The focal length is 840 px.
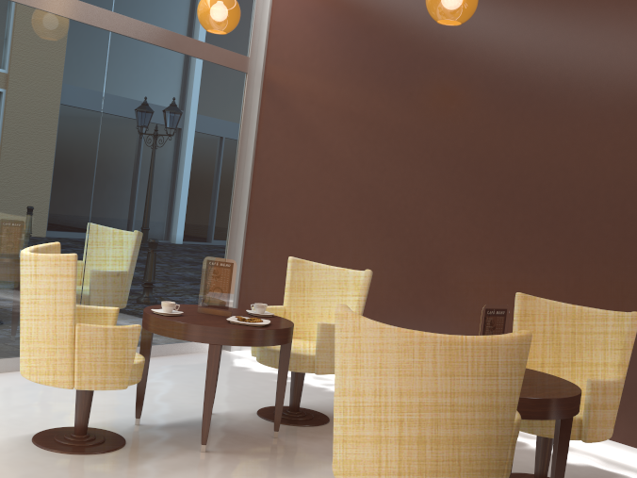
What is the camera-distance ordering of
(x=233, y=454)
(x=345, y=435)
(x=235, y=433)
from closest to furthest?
(x=345, y=435), (x=233, y=454), (x=235, y=433)

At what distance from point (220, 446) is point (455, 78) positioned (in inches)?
131

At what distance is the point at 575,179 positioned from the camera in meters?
5.65

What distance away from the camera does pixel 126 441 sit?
4547 mm

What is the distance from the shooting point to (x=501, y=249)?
19.7 feet

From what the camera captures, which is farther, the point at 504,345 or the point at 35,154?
the point at 35,154

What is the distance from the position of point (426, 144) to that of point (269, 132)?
162 centimetres

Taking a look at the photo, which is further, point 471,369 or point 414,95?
point 414,95

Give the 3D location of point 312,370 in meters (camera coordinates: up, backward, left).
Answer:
(-0.81, -5.20, 0.04)

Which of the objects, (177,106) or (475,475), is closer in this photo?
(475,475)

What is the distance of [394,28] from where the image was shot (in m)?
6.71

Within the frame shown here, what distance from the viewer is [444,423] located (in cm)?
288

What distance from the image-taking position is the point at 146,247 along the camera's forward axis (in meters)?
6.73

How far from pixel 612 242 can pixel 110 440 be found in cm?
335

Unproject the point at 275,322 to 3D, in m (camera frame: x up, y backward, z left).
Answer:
(-0.49, -4.87, 0.25)

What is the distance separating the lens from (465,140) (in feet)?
20.5

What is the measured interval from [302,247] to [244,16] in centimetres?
210

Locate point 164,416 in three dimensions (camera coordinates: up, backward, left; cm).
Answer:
(-108, -514, 94)

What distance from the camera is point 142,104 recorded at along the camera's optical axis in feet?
21.4

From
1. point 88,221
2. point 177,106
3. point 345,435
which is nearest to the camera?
point 345,435

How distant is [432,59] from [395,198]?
112cm

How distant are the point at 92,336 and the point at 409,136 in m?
3.33

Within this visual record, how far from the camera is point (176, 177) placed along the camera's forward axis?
6911 millimetres
